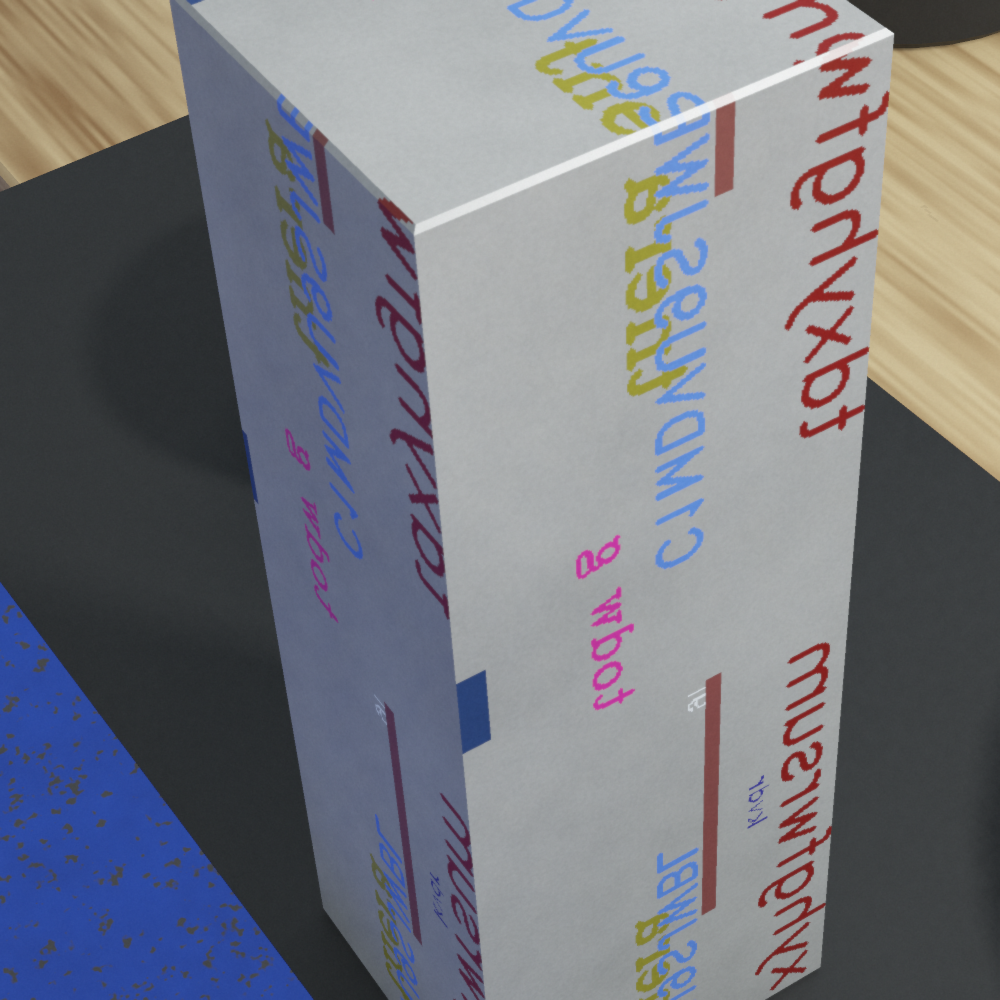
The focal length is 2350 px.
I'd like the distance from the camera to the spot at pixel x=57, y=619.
The spot at pixel x=57, y=619 sits about 0.536 m away.
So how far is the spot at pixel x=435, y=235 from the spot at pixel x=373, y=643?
Approximately 0.099 m.
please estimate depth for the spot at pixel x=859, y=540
Close to 0.542 m.
